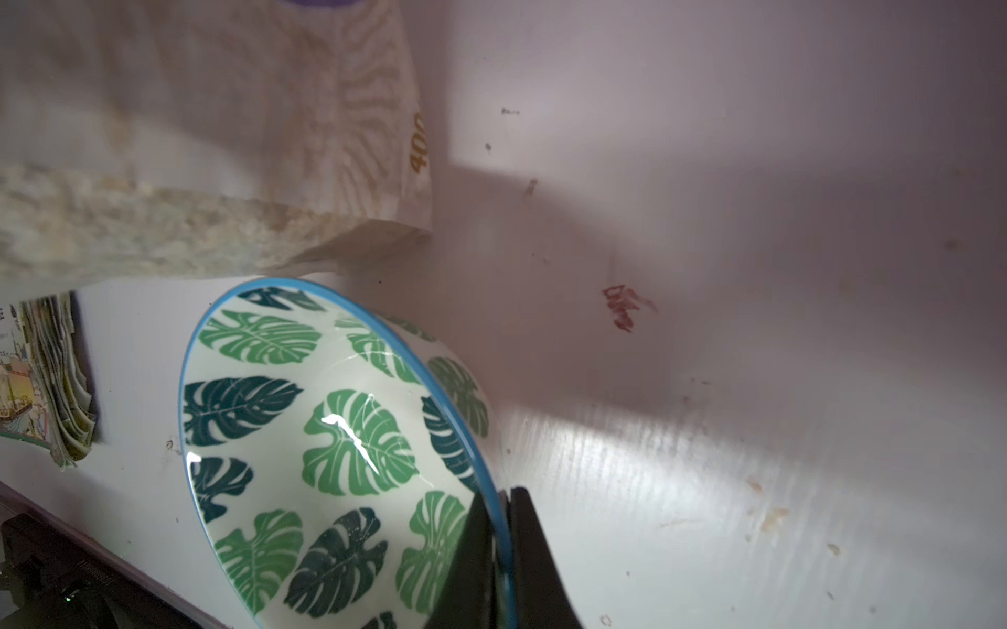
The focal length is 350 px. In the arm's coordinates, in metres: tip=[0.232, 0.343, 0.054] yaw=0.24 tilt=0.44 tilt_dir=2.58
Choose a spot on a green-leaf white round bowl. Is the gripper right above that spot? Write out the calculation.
Green-leaf white round bowl: pixel (337, 436)
Spot straight below the gripper: (533, 435)
Error right in the image ≈ -0.078 m
Error up in the image ≈ -0.006 m
Image right, in the arm's axes = (cos(yaw), sin(yaw)) = (cos(0.24), sin(0.24)) = (0.971, 0.238)
Image up, in the arm's axes = (-sin(yaw), cos(yaw)) = (-0.238, 0.971)
Move = error right × image right + error up × image up = -0.078 × (0.971, 0.238) + (-0.006) × (-0.238, 0.971) = (-0.074, -0.024) m
Goal = tip + move = (0.232, 0.343) + (-0.074, -0.024) = (0.158, 0.319) m
Distance to move = √((-0.074)² + (-0.024)²) = 0.078 m
Lined up (within 0.02 m)? 0.078 ≥ 0.02, so no
